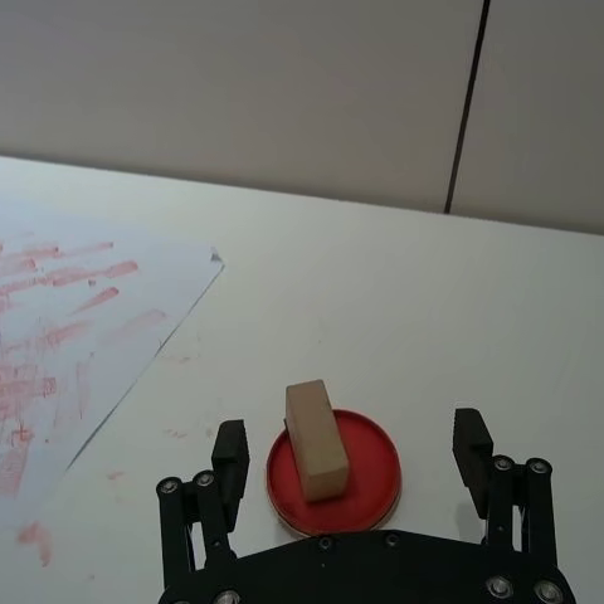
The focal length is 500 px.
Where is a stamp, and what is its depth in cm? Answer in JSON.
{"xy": [315, 442], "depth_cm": 21.1}
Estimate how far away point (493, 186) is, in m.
0.382
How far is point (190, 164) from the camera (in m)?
0.431
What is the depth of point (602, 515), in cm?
22.6
